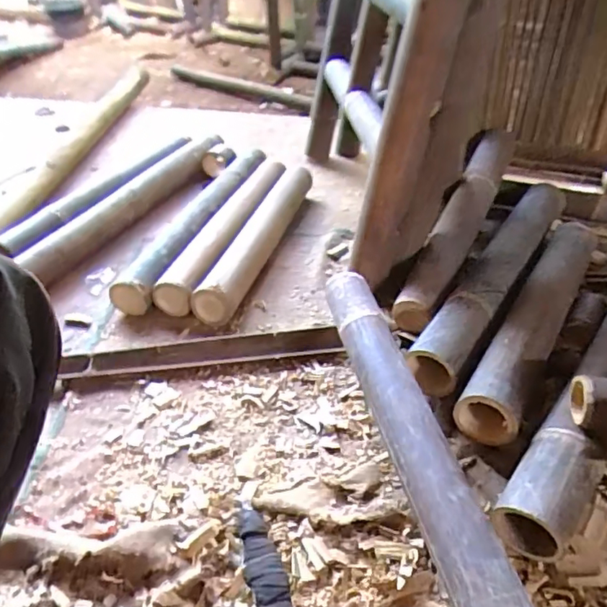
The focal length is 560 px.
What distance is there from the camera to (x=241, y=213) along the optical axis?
1163 mm

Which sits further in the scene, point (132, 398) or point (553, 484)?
point (132, 398)

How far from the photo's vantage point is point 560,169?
4.079ft

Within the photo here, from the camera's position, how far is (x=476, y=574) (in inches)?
19.30

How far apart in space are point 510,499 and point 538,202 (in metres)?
0.648

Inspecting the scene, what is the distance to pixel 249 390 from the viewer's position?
32.00 inches

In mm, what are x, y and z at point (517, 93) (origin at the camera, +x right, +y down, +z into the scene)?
(464, -456, 1212)

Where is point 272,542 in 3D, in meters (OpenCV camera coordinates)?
(-0.034, 0.264, 0.617)

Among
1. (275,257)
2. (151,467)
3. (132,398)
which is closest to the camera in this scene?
(151,467)

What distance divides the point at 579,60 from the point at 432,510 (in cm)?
99.2

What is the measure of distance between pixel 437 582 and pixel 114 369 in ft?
1.721

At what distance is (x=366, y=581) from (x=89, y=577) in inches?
11.65

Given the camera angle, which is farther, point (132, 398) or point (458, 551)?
point (132, 398)

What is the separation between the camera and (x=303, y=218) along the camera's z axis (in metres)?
1.207

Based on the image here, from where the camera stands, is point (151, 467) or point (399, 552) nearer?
point (399, 552)

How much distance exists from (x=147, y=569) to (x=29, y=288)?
13.66 inches

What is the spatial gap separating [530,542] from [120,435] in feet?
1.696

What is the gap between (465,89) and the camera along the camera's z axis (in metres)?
0.768

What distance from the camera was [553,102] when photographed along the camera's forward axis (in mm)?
1196

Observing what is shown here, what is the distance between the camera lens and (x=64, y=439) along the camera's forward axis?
0.749 m

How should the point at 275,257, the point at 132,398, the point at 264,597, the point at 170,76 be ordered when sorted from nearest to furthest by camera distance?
the point at 264,597, the point at 132,398, the point at 275,257, the point at 170,76

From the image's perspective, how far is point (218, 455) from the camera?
0.728 meters

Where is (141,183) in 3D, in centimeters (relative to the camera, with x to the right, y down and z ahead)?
(-37.0, -27.5, 127.7)
